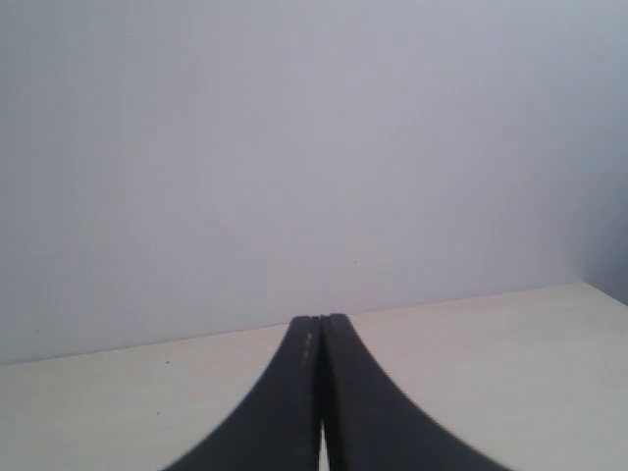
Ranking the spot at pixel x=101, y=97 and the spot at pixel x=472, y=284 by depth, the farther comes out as the spot at pixel x=472, y=284.
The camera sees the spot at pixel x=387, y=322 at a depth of 67.9 cm.
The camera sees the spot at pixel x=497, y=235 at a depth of 69.6 cm.
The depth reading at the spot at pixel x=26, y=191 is 63.4 cm.
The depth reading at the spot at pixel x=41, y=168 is 62.7 cm.
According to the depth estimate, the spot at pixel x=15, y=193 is 63.3 cm from the camera.
